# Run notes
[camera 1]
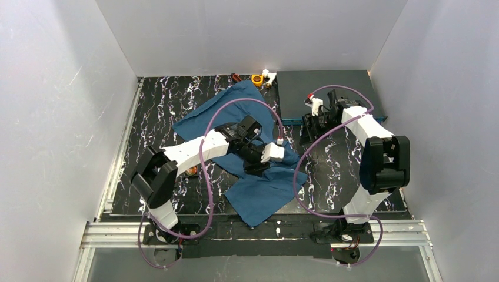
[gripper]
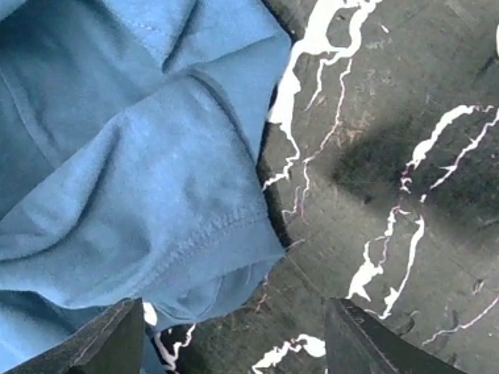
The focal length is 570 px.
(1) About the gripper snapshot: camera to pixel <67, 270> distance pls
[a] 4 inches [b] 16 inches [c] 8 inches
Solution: c
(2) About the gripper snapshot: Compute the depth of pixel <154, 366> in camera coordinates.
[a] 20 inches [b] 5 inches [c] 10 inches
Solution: c
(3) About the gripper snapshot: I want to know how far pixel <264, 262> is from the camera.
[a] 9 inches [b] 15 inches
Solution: a
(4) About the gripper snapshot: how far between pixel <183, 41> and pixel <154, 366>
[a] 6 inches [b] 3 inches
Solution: a
